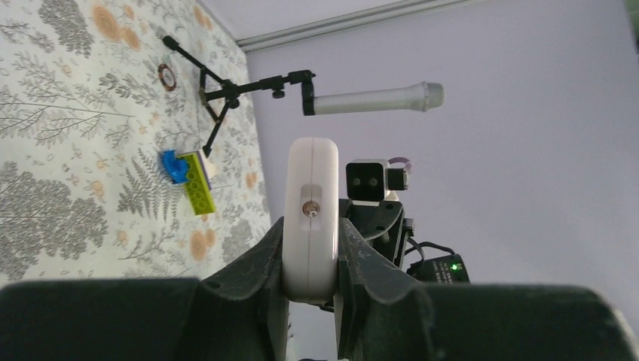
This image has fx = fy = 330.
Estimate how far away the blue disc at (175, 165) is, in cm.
44.9
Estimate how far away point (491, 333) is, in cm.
3.2
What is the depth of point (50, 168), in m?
0.28
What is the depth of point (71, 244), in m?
0.29
